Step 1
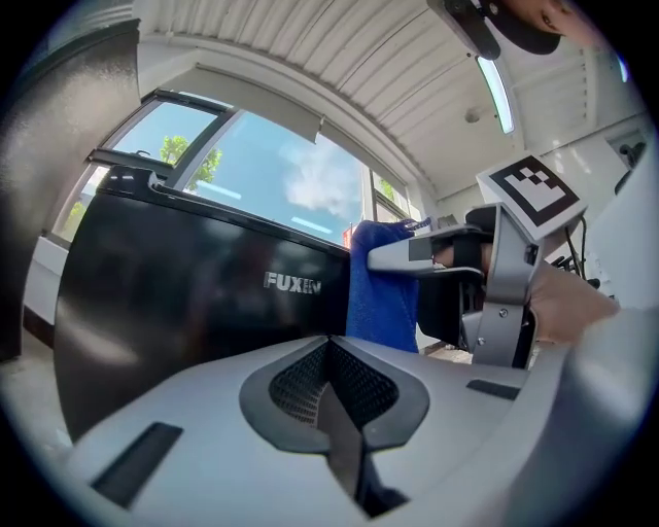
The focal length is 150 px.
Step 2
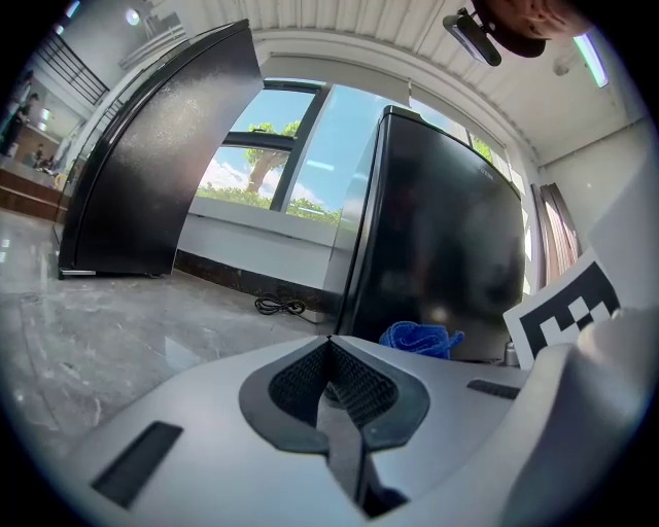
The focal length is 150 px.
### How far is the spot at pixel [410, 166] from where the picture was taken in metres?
Depth: 0.187m.

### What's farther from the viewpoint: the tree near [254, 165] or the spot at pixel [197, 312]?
The tree near [254, 165] is further away.

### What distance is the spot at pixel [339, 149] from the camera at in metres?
Somewhere near 1.062m.

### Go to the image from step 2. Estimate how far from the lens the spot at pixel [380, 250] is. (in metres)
I'd estimate 0.179m.

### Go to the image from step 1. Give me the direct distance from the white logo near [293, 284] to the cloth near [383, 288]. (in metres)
roughly 0.087m

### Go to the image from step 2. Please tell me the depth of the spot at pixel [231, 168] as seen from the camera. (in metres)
The depth is 1.012m.

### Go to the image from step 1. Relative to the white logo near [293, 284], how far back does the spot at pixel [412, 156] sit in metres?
The spot at pixel [412, 156] sits 2.127m further back.

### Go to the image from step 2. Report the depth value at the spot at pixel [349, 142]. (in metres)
The spot at pixel [349, 142] sits about 1.075m away.

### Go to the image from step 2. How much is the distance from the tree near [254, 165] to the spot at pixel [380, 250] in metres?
I'd say 1.278m.

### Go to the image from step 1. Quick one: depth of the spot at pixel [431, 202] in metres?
I'd say 2.575m.

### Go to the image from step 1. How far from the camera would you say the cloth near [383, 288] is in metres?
Maybe 0.150m.

